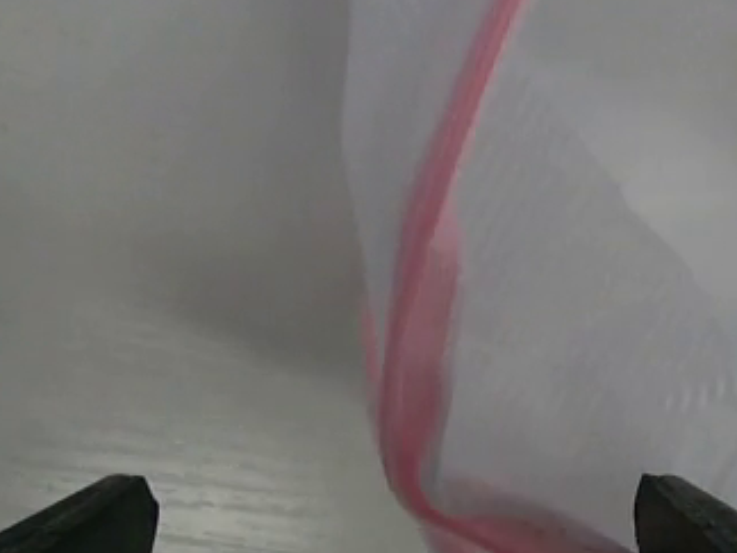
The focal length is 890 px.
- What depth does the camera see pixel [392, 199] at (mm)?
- It's about 240 mm away.
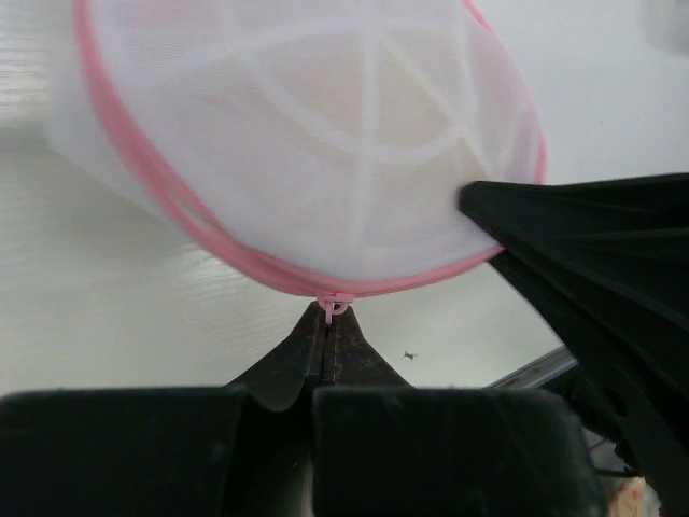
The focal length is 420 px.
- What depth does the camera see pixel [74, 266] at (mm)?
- It's about 180 mm away.
